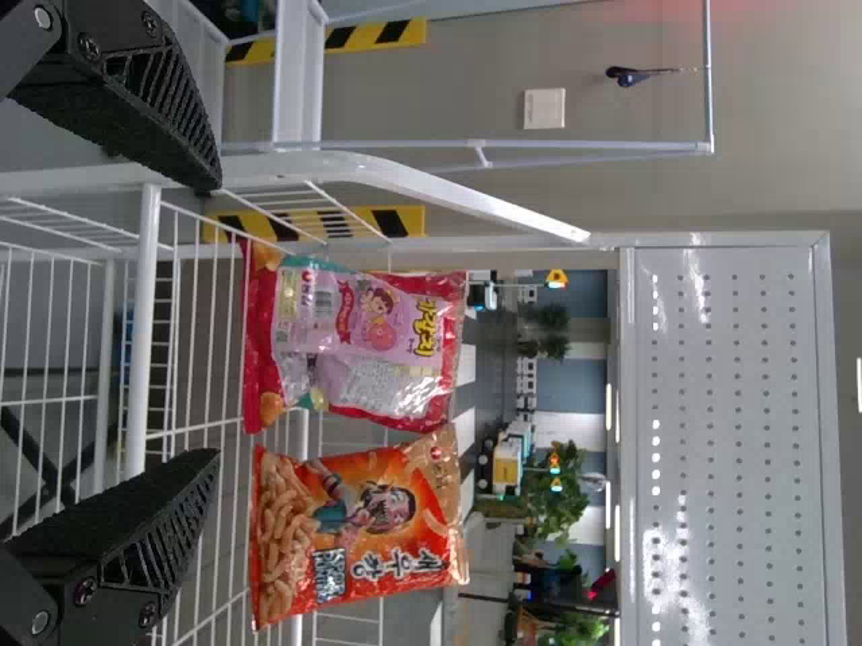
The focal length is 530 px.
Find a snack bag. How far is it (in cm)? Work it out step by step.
Pixel: (357, 525)
Endpoints: (249, 539), (459, 515)
Size in the image = √((459 - 249)² + (539 - 515)²) = 211 px
True size ≈ 20.6 cm
Distance from the camera = focal length · true size / size in the image = 530 · 20.6 / 211 = 51.7 cm
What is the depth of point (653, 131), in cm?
149.0
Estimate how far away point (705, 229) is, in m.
1.511
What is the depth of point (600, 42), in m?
1.558
